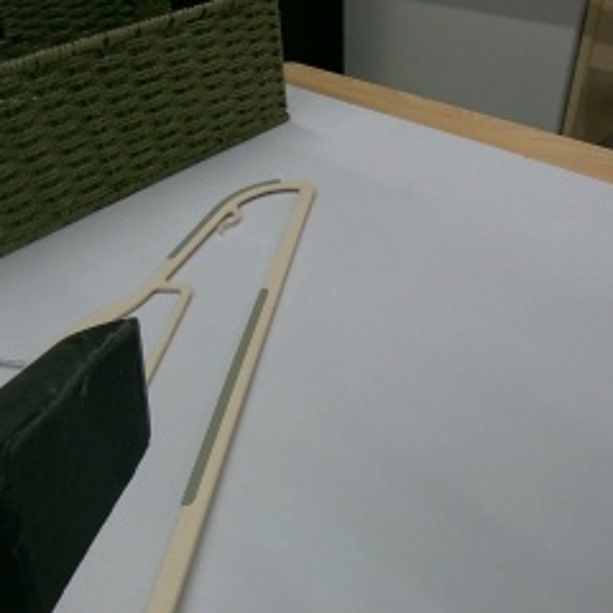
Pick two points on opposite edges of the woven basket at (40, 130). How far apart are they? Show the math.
True span ~ 11.6 cm
Endpoints: (19, 57), (68, 221)
Span in pixels = sqrt((68 - 19)**2 + (221 - 57)**2) = 171 px
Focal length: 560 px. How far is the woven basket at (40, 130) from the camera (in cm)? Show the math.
Distance from the camera = focal length * true span / span in pixels = 560 * 11.6 / 171 = 38.0 cm
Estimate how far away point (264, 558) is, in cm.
22.8
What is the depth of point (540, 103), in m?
1.470
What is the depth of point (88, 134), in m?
0.407
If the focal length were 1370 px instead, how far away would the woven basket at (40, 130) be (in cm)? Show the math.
Distance from the camera = focal length * true span / span in pixels = 1370 * 11.6 / 171 = 92.9 cm
